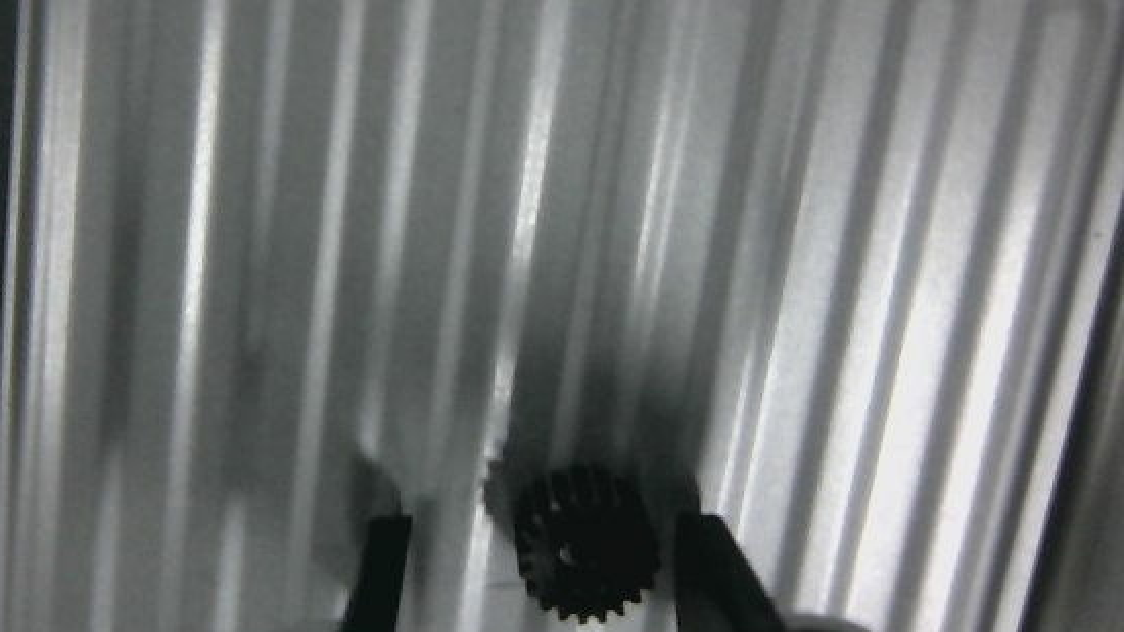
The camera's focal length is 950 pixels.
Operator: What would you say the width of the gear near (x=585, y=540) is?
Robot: The span of the gear near (x=585, y=540) from edge to edge is 21 millimetres.
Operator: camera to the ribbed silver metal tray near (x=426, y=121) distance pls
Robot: The distance from the camera to the ribbed silver metal tray near (x=426, y=121) is 144 millimetres.
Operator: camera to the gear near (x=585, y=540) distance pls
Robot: The gear near (x=585, y=540) sits 143 millimetres from the camera.
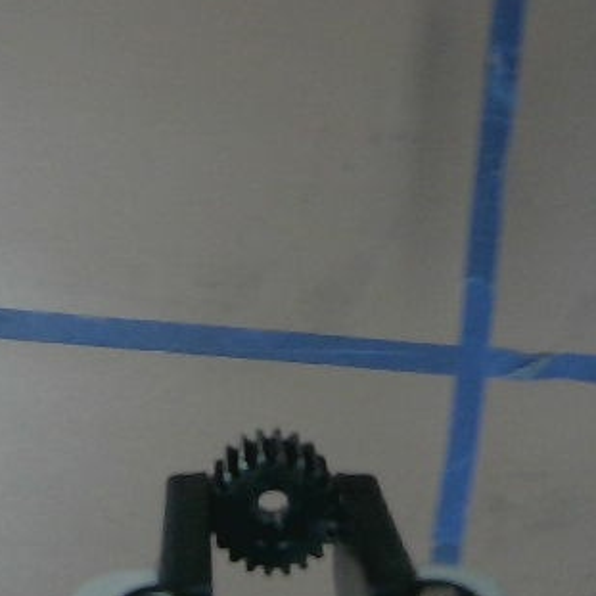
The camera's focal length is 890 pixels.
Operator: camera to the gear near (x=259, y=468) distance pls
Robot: The distance from the camera to the gear near (x=259, y=468) is 145 millimetres.
